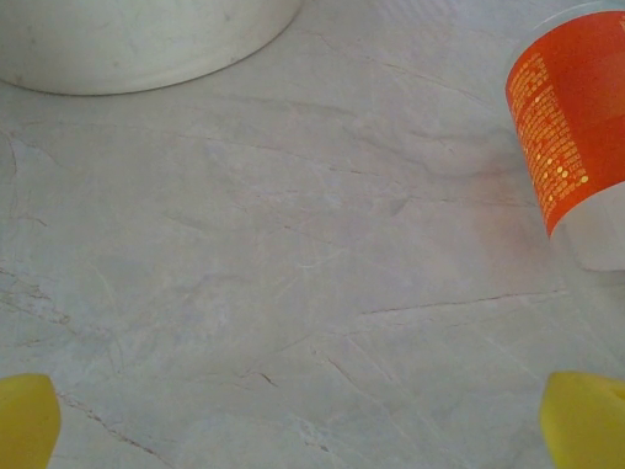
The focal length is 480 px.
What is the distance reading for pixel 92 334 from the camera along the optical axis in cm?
16.7

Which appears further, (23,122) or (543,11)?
(543,11)

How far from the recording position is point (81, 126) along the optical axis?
23.5cm

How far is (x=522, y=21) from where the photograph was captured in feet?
0.957

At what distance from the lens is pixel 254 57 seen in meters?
0.271

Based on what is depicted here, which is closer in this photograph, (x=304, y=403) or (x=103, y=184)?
(x=304, y=403)

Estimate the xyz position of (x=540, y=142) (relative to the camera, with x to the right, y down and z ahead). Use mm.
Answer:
(81, -33, 173)

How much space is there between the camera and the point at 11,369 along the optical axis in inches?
6.26

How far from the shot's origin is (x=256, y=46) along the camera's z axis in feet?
0.884

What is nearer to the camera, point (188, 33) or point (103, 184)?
point (103, 184)

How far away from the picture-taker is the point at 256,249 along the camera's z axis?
189mm

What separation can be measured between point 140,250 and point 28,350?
52 millimetres

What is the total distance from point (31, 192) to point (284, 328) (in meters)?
0.131

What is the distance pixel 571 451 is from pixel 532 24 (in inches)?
10.81

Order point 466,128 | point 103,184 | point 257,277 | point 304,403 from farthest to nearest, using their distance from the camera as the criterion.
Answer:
point 466,128
point 103,184
point 257,277
point 304,403

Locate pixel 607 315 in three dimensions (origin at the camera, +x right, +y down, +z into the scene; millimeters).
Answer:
(102, 28, 172)

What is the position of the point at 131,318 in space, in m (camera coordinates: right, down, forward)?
(-0.065, 0.030, 0.171)

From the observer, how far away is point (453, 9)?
30.2 cm

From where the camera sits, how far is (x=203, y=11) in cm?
22.9

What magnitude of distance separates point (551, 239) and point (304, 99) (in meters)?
0.135

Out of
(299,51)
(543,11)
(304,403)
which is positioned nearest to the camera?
(304,403)

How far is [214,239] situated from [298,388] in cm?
6.9

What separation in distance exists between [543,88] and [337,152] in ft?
0.286
